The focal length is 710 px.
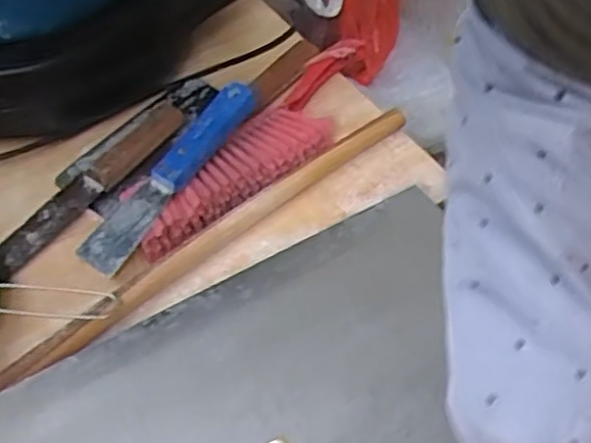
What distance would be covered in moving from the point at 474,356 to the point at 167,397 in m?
0.226

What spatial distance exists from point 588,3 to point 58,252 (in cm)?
48.3

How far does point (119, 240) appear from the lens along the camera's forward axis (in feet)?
1.988

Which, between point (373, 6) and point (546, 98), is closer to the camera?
point (546, 98)

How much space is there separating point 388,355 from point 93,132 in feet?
1.274

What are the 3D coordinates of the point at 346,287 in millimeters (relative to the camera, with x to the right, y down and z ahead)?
(40, 52, 558)

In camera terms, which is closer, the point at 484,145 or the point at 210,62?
the point at 484,145

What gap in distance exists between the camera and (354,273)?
1.864ft

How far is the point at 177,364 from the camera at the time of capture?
51.5 centimetres

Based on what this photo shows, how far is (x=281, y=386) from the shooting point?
50.2 cm

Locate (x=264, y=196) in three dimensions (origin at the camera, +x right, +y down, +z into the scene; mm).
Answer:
(-28, -23, 643)

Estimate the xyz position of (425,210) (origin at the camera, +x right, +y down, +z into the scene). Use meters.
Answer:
(0.111, -0.009, 0.608)

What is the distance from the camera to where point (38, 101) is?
0.657 m

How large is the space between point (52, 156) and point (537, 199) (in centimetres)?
50.7

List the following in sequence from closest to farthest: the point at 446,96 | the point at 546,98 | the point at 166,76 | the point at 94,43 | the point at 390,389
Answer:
the point at 546,98 < the point at 390,389 < the point at 94,43 < the point at 166,76 < the point at 446,96

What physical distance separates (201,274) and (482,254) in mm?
297

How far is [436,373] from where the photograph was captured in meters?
0.496

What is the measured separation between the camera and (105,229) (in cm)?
61.3

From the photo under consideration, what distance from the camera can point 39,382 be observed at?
1.667ft

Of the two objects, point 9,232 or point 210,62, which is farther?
point 210,62

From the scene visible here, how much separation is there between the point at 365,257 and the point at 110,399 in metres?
0.225

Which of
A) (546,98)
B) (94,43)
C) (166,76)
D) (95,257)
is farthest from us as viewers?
(166,76)

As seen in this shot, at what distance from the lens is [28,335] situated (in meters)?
0.557
